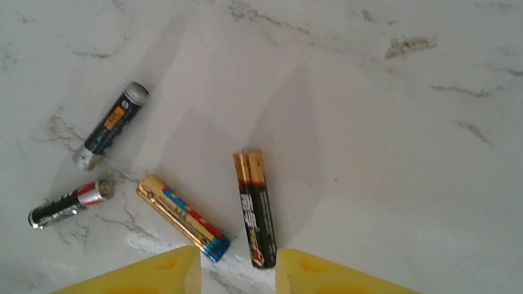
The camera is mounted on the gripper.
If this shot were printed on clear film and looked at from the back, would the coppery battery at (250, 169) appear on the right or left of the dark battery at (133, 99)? Left
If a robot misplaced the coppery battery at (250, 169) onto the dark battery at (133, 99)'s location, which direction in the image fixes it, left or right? Right
